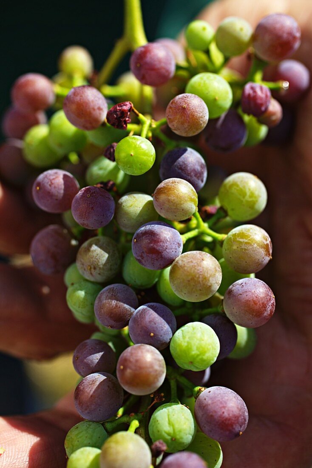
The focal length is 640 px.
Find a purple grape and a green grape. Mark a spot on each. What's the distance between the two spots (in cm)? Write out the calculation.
Purple grape: pixel (220, 413), depth: about 14.5 cm
Green grape: pixel (195, 275), depth: about 15.1 cm
Offset across the image: about 3.1 cm
Depth offset = 15.1 - 14.5 = 0.6 cm
Straight-line distance = sqrt(offset across the image^2 + depth offset^2) = sqrt(3.1^2 + 0.6^2) = 3.2 cm
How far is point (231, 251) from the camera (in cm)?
16.1
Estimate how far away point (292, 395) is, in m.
0.20
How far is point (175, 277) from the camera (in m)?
0.15
